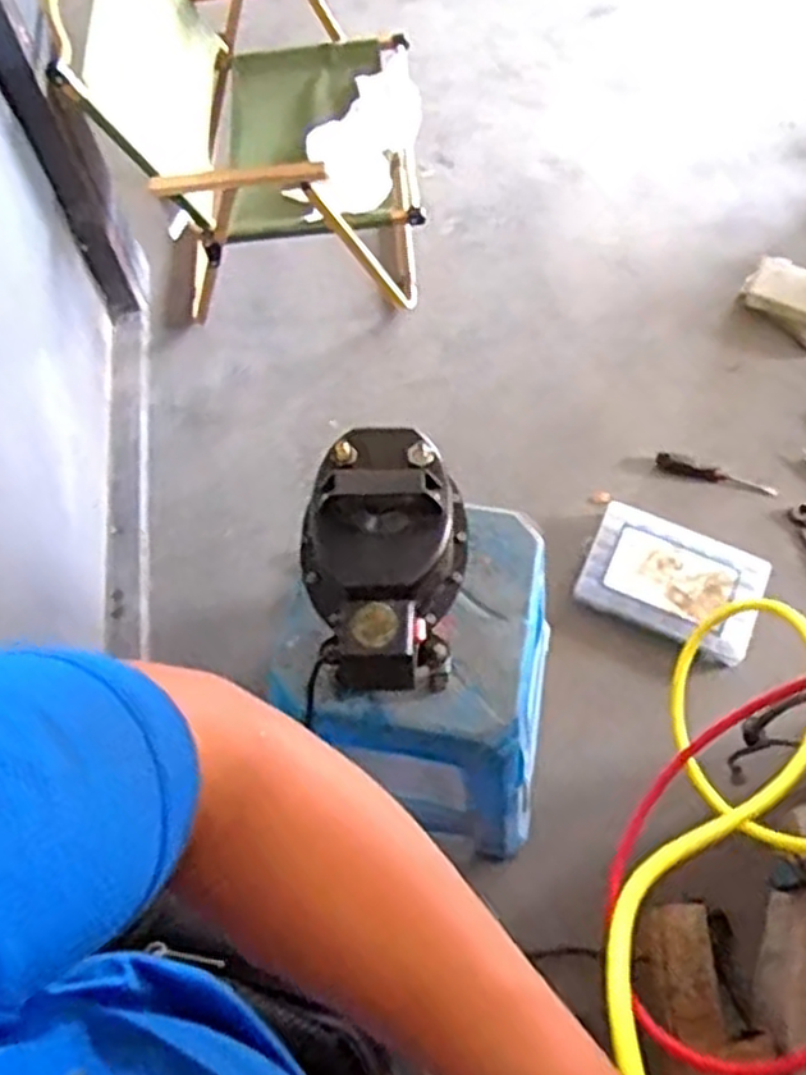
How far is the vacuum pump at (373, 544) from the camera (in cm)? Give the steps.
Edges: (384, 427), (384, 691)
True size ≈ 24.8 cm
Apparent size = 691 − 427 = 264 px
Focal length ≈ 920 px
Distance from the camera = focal length × true size / apparent size = 920 × 24.8 / 264 = 86.4 cm
